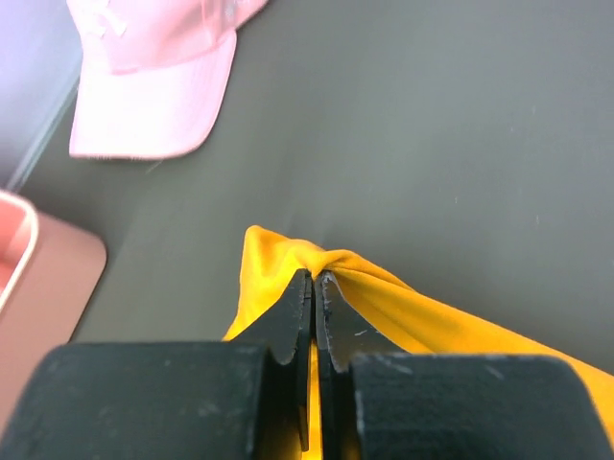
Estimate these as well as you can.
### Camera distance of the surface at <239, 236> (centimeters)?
30.7 centimeters

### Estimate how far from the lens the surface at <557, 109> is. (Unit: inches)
11.2 inches

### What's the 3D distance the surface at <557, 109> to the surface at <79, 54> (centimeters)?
49.6 centimeters

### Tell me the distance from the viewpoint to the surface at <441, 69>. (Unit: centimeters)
31.0 centimeters

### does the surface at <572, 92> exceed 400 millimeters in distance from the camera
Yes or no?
no

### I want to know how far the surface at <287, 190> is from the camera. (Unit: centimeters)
30.9 centimeters

